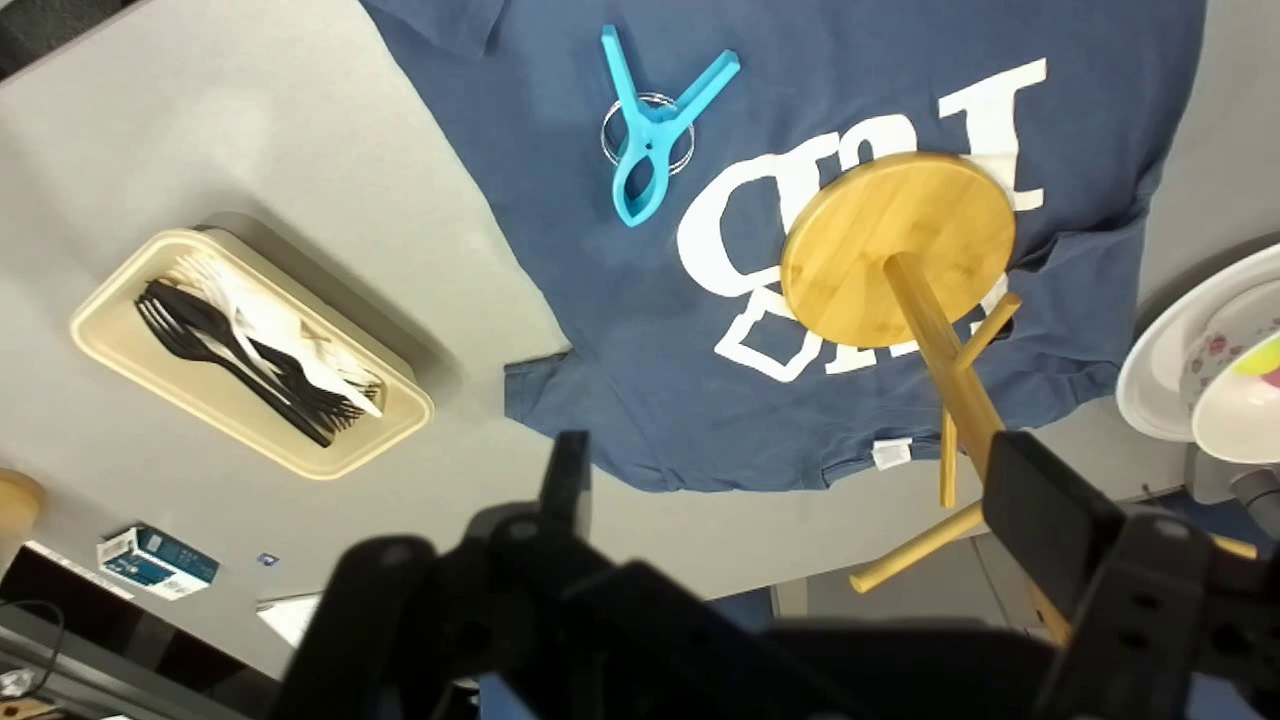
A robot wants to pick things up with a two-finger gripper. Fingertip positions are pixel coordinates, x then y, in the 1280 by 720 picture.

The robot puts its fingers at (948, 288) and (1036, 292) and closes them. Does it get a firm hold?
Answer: No

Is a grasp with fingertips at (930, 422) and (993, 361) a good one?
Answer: Yes

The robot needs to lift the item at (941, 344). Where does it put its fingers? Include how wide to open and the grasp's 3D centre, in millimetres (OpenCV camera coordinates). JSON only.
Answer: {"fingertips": [[923, 383], [1007, 371]], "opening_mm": 48, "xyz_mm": [187, 9, 424]}

